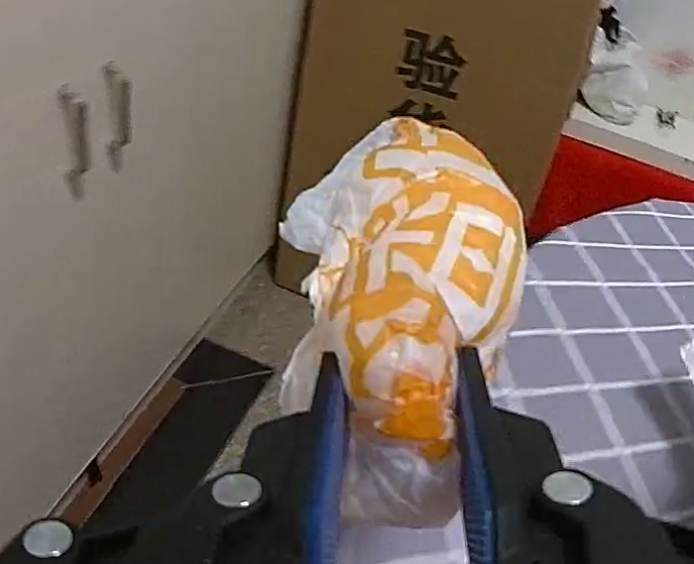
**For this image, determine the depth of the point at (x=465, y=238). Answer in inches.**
Around 5.3 in.

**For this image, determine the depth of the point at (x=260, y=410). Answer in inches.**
Around 42.2 in.

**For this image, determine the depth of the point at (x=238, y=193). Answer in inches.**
Around 40.4 in.

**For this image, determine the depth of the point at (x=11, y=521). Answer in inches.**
Around 26.8 in.

